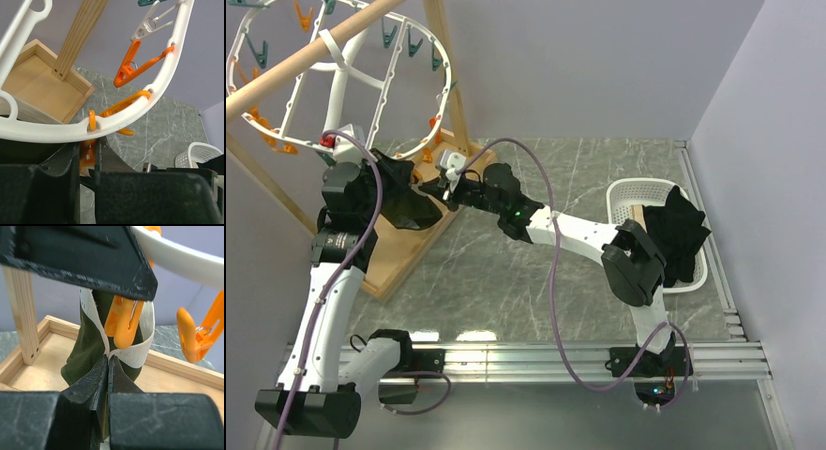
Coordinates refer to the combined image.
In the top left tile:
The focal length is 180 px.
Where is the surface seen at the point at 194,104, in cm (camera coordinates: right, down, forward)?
(41.8, -3.6, 95.3)

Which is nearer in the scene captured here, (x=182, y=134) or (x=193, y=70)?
(x=193, y=70)

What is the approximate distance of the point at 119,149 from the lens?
58.9 centimetres

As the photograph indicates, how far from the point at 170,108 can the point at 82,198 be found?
82.6 centimetres

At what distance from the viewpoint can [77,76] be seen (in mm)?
563

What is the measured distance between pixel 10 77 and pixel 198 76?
2.261 feet

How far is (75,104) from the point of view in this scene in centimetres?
56.6

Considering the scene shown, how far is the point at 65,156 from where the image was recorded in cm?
8.9

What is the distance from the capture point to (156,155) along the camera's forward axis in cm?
66.6

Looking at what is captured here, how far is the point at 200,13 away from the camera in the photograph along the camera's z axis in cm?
52.2

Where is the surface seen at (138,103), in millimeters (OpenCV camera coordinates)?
(20, -7, 146)

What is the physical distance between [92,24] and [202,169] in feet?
1.211

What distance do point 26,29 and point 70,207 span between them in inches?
3.64

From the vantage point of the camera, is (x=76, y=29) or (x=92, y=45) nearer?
(x=76, y=29)

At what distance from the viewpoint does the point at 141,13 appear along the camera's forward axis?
1.664 ft

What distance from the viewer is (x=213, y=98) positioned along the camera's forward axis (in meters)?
0.910

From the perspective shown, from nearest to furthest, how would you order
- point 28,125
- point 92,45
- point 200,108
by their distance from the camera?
point 28,125, point 92,45, point 200,108

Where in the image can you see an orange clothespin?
(87, 156)
